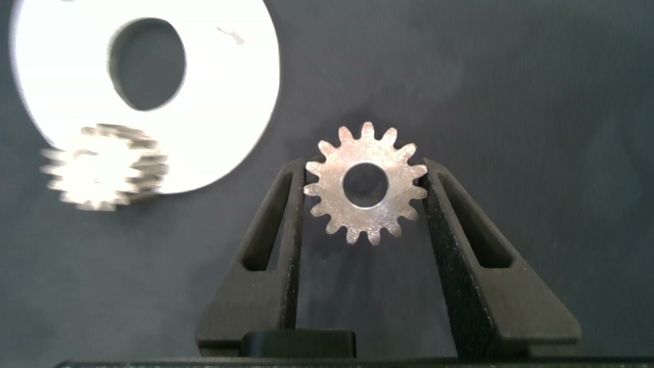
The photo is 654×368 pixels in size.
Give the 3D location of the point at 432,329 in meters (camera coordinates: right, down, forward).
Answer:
(0.059, 0.085, 0.194)

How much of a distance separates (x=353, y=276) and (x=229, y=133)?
0.349ft

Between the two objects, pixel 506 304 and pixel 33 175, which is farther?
pixel 33 175

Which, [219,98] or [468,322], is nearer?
[468,322]

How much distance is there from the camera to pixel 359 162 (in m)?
0.108

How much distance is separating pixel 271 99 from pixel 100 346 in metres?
0.192

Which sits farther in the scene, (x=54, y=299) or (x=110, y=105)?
(x=54, y=299)

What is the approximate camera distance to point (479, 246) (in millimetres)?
91

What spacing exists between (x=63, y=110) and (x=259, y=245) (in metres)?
0.172

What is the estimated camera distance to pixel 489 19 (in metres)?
0.168

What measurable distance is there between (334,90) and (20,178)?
0.194 m

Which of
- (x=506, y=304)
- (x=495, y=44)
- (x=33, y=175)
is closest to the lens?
(x=506, y=304)

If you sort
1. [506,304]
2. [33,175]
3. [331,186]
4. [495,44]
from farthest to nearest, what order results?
[33,175] > [495,44] > [331,186] > [506,304]

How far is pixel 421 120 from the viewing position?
6.98 inches

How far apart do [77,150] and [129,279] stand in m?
0.088

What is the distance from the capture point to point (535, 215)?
18.0cm

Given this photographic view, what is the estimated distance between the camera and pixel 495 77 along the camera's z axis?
17.2 cm

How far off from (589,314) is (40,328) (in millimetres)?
334

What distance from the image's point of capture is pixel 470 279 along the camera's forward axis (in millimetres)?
75

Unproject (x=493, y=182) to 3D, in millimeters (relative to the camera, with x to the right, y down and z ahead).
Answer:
(87, -1, 179)

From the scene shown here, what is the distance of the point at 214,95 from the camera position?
0.177 meters

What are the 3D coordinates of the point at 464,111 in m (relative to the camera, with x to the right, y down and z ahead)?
(0.070, -0.038, 0.175)

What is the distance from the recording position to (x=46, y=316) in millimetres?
210
